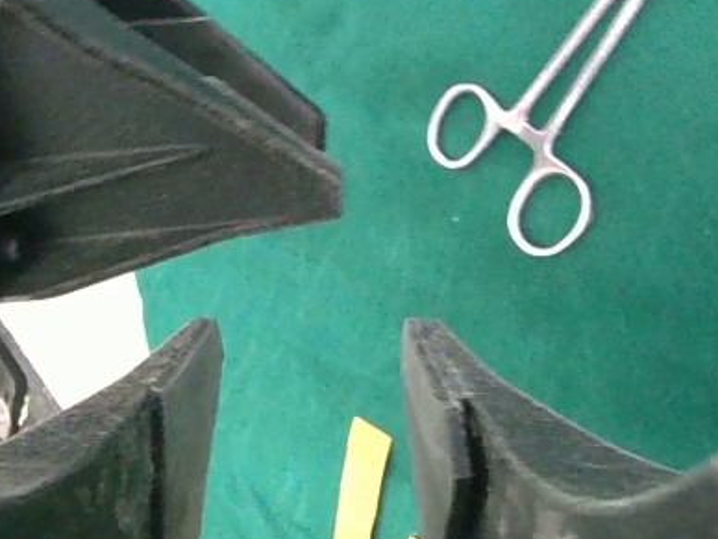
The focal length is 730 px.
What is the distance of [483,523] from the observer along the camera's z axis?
0.214 ft

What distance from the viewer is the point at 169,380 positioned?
105 mm

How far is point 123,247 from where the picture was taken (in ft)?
0.523

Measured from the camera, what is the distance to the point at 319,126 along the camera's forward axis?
0.185 metres

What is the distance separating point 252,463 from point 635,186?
0.193 metres

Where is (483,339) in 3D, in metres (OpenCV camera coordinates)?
(0.036, 0.020, 0.215)

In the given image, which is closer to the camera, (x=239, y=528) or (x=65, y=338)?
(x=239, y=528)

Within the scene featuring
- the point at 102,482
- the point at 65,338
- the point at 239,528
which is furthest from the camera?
the point at 65,338

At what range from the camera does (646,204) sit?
0.583 feet

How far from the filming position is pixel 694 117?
16.8 centimetres

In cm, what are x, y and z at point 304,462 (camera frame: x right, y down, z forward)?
(-2.1, 7.2, 27.7)

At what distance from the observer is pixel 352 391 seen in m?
0.256

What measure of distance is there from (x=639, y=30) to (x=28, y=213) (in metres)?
0.148

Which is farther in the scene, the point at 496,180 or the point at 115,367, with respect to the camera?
the point at 115,367

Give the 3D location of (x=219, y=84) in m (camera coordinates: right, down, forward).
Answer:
(-0.030, -0.039, 0.153)

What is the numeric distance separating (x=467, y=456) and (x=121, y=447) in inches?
1.53

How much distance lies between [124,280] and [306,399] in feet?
0.484

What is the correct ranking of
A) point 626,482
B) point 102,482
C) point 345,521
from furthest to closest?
point 345,521 > point 102,482 > point 626,482

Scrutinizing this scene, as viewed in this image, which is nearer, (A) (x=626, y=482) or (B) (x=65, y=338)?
(A) (x=626, y=482)

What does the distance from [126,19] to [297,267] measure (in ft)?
0.424

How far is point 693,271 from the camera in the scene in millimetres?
171

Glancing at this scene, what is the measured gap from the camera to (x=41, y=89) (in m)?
0.135

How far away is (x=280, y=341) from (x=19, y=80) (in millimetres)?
166
